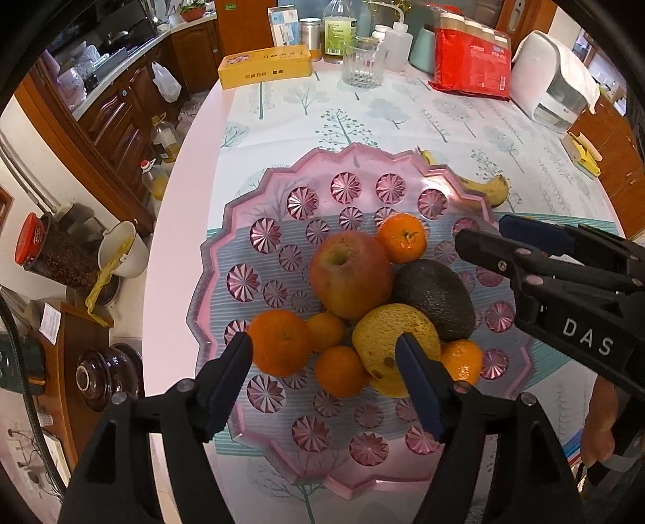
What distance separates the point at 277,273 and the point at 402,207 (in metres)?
0.132

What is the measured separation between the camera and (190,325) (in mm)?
145

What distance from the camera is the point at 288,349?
15.0cm

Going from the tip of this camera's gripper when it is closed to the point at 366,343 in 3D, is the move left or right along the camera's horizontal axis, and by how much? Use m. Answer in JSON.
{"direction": "right", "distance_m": 0.029}

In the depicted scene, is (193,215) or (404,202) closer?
(404,202)

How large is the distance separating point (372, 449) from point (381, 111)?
17.22 inches

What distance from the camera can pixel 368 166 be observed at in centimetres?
21.0

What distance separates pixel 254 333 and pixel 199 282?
0.053m

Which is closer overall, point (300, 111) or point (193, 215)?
point (193, 215)

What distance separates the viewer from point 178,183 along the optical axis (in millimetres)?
276

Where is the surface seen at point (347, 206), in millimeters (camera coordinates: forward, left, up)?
(224, -25, 62)

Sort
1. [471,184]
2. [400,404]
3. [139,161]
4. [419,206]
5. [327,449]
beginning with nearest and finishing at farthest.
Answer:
1. [327,449]
2. [400,404]
3. [419,206]
4. [471,184]
5. [139,161]

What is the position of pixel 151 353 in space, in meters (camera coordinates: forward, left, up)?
(0.202, 0.174, -0.082)

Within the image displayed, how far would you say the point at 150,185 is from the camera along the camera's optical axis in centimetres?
103.1

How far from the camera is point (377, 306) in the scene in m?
0.177

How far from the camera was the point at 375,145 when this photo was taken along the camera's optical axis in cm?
30.0

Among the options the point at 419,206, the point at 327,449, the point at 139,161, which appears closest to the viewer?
the point at 327,449

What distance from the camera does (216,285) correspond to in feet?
0.552

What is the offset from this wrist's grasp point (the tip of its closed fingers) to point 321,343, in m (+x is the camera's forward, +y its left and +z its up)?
(0.048, -0.001, -0.017)

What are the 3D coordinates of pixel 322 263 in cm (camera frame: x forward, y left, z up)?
(18.0, -0.1, 0.7)

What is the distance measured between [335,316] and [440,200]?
0.482 feet

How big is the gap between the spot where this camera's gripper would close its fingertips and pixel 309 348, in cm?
3.5

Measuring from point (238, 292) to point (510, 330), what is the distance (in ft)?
0.752

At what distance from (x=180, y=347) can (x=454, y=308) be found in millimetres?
245

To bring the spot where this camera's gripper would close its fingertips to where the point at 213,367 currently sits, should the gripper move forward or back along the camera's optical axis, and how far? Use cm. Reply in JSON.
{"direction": "back", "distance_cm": 4.6}

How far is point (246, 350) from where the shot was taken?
0.341 ft
